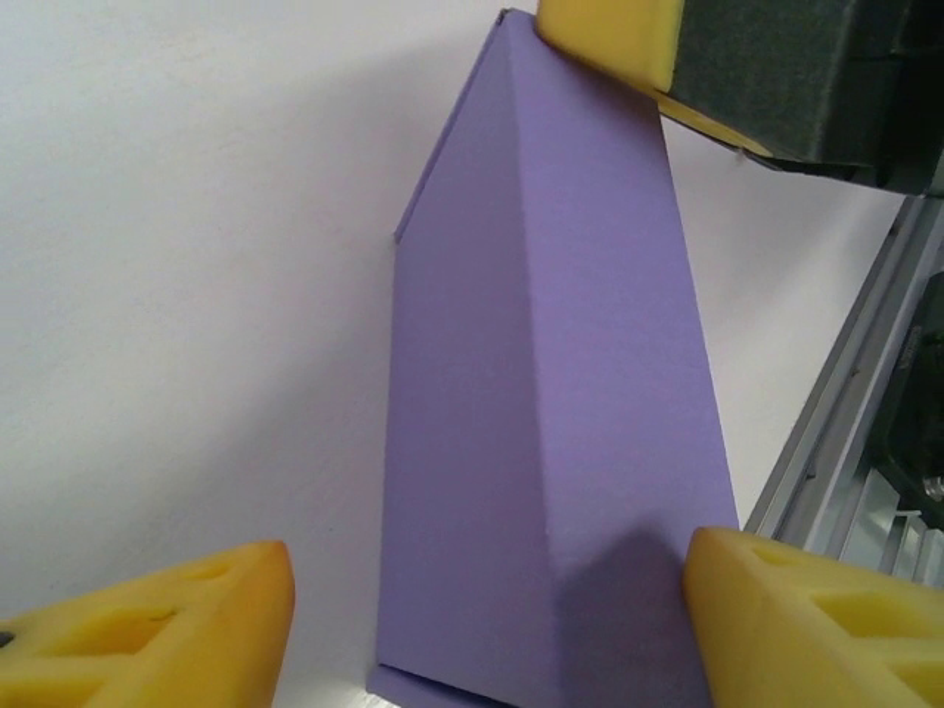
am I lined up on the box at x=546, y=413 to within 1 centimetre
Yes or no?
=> no
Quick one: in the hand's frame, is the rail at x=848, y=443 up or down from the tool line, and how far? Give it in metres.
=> down: 0.103 metres
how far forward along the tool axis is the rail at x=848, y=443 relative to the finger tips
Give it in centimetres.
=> about 18.4 centimetres
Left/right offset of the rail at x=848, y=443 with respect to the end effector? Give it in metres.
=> right: 0.196 metres
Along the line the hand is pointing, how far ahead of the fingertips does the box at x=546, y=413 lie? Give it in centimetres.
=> about 1.8 centimetres
